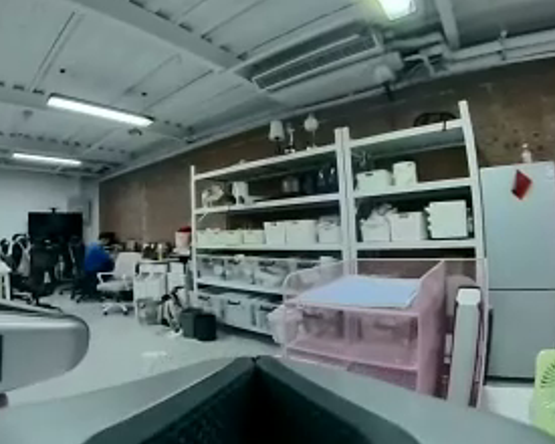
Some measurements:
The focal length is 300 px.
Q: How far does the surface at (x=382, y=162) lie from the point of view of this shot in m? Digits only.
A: 2.91
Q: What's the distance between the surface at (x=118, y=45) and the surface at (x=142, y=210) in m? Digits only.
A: 3.68
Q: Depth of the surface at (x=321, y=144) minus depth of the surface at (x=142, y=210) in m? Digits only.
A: -2.15
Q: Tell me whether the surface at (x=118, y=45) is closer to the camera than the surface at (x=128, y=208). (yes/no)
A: yes
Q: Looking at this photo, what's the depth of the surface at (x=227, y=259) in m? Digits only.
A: 3.26
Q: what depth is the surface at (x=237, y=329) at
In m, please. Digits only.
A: 3.40
